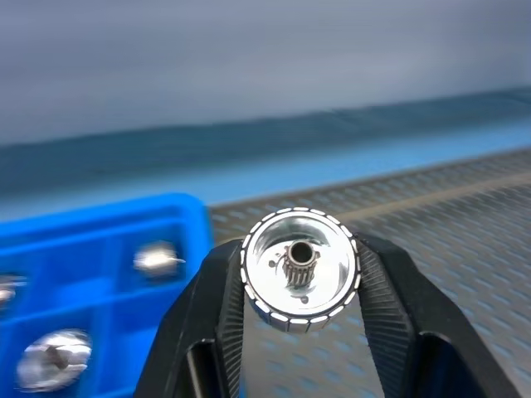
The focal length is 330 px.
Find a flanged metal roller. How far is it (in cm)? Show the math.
Position in the image: (301, 275)
Edges: (289, 208), (311, 330)
Span in pixels = √((311 − 289)² + (330 − 208)²) = 124 px
Physical span ≈ 3.6 cm
Depth = focal length × physical span ÷ span in pixels = 330 × 3.6 ÷ 124 = 9.6 cm
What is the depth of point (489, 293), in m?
0.244
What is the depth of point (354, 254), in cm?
9.3
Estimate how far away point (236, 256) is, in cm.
9.4
